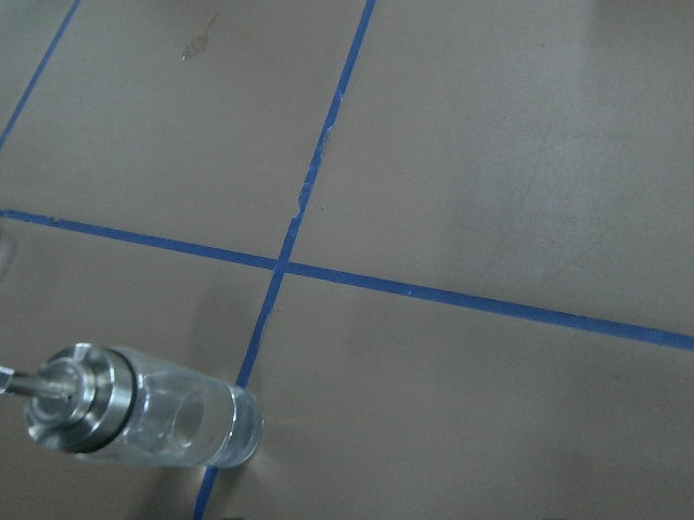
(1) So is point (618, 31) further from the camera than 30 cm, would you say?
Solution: yes
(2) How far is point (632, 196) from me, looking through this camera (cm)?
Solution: Around 37.3 cm.
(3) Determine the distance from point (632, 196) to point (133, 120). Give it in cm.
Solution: ~48.1 cm
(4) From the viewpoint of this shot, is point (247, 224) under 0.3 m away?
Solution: no
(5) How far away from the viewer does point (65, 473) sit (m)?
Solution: Looks like 0.407 m.
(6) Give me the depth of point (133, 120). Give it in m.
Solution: I'd estimate 0.536 m.
